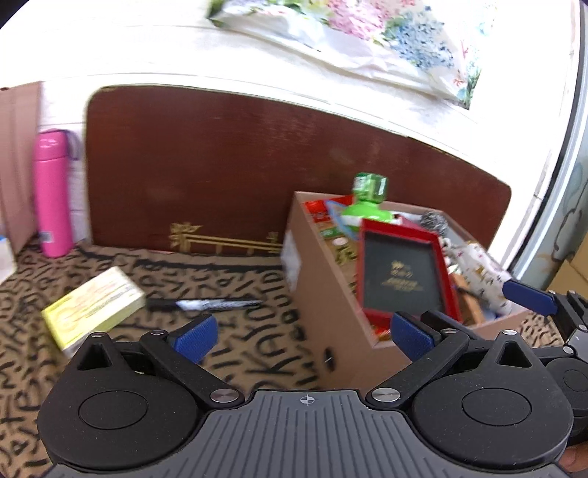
- real distance the point at (x=382, y=371) to the point at (x=483, y=165): 53.8 cm
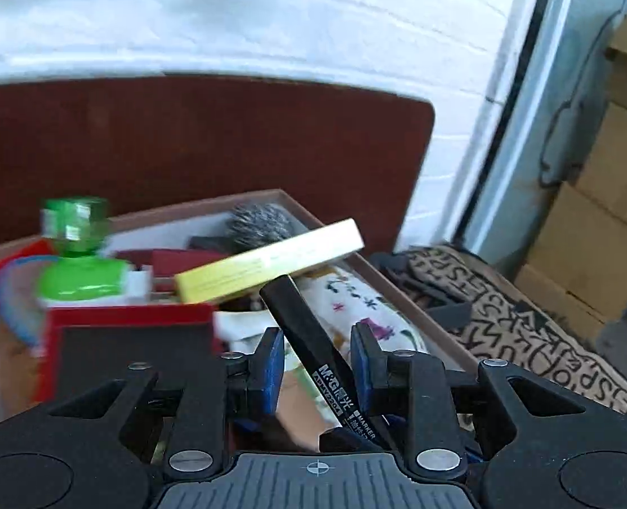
- real distance the point at (x=270, y=47) to the point at (x=254, y=38): 2.2 cm
